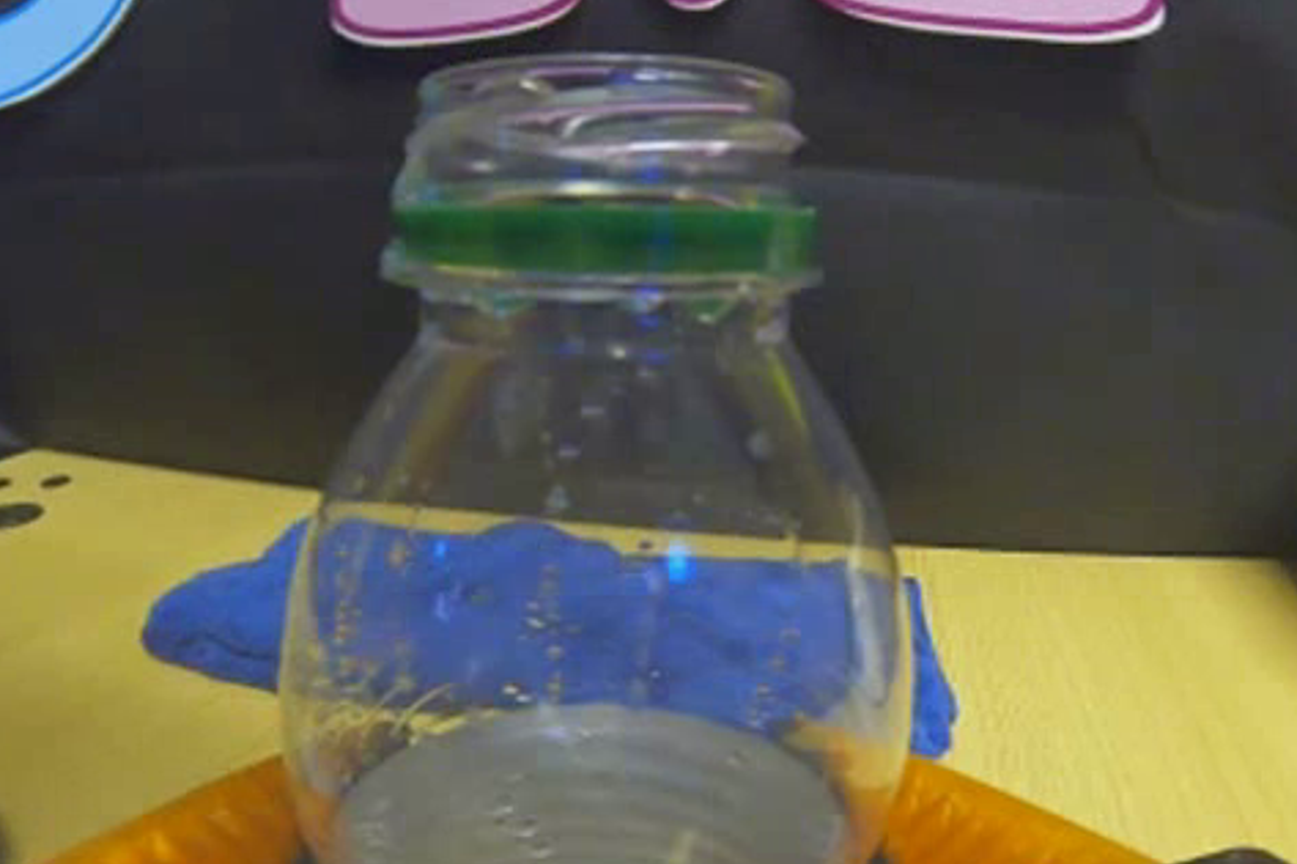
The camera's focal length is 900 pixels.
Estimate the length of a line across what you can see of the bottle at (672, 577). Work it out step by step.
Physical span ≈ 6.1 cm
Opposite edges: (294, 577), (898, 577)
Span in the image = 898 - 294 = 604 px
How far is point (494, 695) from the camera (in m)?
0.08
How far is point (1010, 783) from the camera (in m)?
0.28
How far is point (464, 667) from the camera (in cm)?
8.0
